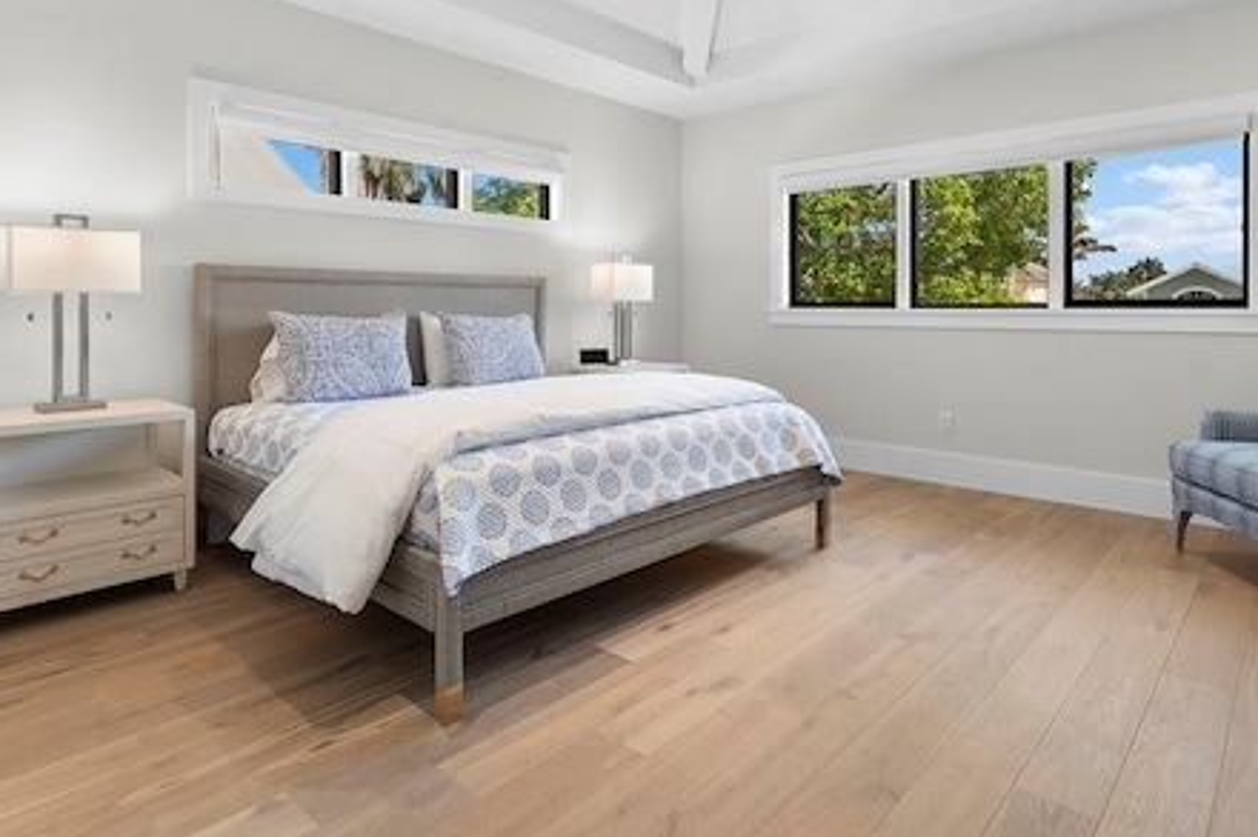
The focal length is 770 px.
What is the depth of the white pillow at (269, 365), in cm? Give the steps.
Edges: (273, 335), (281, 401)
Real span ≈ 30.5 cm
Apparent span = √((281 - 273)² + (401 - 335)²) = 66 px
Distance = focal length × real span / apparent span = 770 × 30.5 / 66 = 355.8 cm
